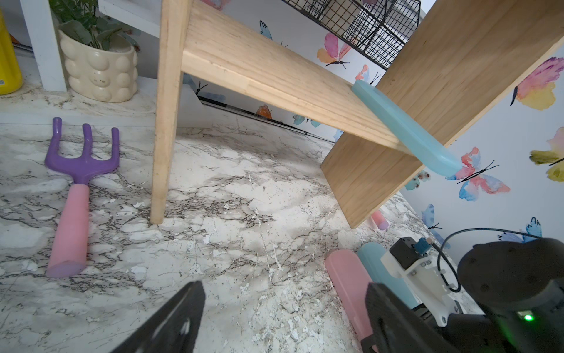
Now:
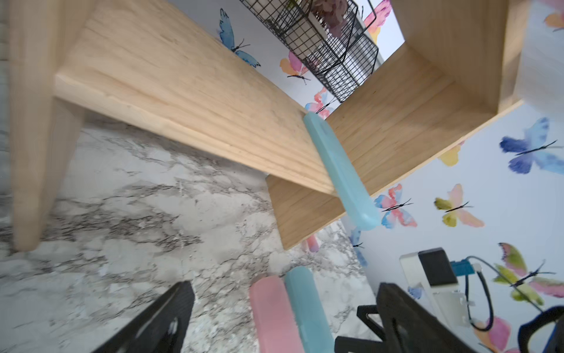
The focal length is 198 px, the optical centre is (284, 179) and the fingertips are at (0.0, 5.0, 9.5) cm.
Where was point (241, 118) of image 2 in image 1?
[300, 83]
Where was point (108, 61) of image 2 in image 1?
[206, 45]
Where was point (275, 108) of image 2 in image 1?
[325, 80]
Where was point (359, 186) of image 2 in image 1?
[428, 136]
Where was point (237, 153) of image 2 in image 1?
[304, 106]
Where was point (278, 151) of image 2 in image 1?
[337, 107]
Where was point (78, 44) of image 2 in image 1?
[188, 37]
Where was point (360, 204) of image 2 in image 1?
[434, 148]
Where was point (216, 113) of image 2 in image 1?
[281, 78]
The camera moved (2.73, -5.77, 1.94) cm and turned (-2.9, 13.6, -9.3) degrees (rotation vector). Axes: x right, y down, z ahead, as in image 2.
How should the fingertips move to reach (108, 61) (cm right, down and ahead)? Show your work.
Match in image 1: (206, 45)
Lens distortion: small
Without the rotation = (206, 45) rotated by (2.9, -13.6, 9.3) degrees = (169, -5)
Parallax in y = -5 − 61 = -66 px
Pixels from centre = -5 − 179 = -184 px
Depth = (focal length × move down − pixels from centre × move ahead) / parallax = (198 × (-5.77) − (-184) × 1.94) / (-66) = (-1142.46 − (-356.96)) / (-66) = -785.5 / (-66) = 11.9 cm
Right of the camera ≈ -10.6 cm
Down from the camera ≈ -6.7 cm
Offset = (right, down, depth) − fingertips = (-10.6, -6.7, 11.9) − (0.0, 5.0, 9.5) = (-10.6, -11.7, 2.4) cm
Between the fingers? no
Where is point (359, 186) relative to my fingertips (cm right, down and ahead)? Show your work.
Match in image 1: (428, 136)
Lens distortion: small, but non-square pixels can throw off triangulation
Depth ≈ 30.4 cm
Right of the camera ≈ 11.6 cm
Down from the camera ≈ 0.9 cm
Offset = (right, down, depth) − fingertips = (11.6, 0.9, 30.4) − (0.0, 5.0, 9.5) = (11.6, -4.1, 20.9) cm
Between the fingers? no
